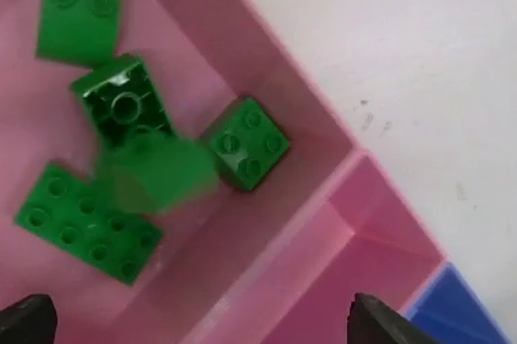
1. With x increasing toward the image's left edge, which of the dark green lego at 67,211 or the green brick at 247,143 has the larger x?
the dark green lego
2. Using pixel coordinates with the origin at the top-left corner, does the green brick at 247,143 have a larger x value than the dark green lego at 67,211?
yes
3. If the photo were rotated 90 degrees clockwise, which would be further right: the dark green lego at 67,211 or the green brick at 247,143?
the green brick
